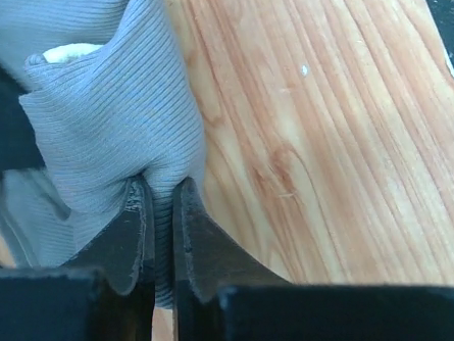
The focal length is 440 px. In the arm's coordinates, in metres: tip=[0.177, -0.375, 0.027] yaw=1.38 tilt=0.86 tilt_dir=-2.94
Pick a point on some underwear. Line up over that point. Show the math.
Underwear: pixel (108, 104)
Going straight down, the gripper lands at: (185, 175)
Gap right in the image: about -0.007 m
Gap up in the image: about 0.028 m
Image right, in the arm's axes = (cos(yaw), sin(yaw)) = (cos(1.38), sin(1.38)) = (0.190, 0.982)
Image up, in the arm's axes = (-sin(yaw), cos(yaw)) = (-0.982, 0.190)
Move = gap right * image right + gap up * image up = -0.007 * (0.190, 0.982) + 0.028 * (-0.982, 0.190) = (-0.029, -0.002) m
New position = tip + move = (0.177, -0.375) + (-0.029, -0.002) = (0.148, -0.377) m
Distance to move = sqrt((-0.029)^2 + (-0.002)^2) = 0.029 m
Already lined up (within 0.02 m)? 0.029 >= 0.02, so no
